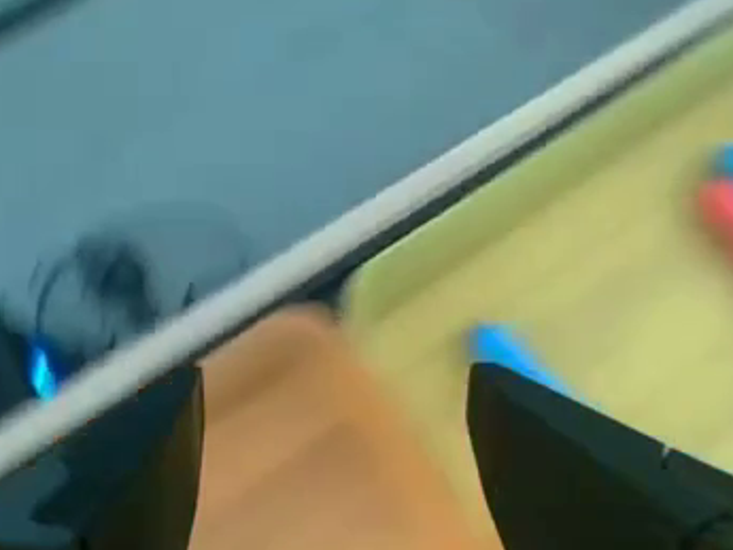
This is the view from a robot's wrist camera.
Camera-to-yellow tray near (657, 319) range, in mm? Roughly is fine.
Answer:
307 millimetres
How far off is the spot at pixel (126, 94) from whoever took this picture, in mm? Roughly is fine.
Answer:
1267 millimetres
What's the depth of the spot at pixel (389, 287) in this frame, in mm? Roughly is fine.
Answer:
261 millimetres
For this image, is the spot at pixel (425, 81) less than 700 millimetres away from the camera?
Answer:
no
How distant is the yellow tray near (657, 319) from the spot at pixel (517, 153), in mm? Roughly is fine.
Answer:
95 millimetres
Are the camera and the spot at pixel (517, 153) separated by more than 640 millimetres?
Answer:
no
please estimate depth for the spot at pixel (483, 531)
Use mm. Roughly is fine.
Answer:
279 millimetres
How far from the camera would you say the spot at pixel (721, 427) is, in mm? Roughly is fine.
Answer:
296 millimetres
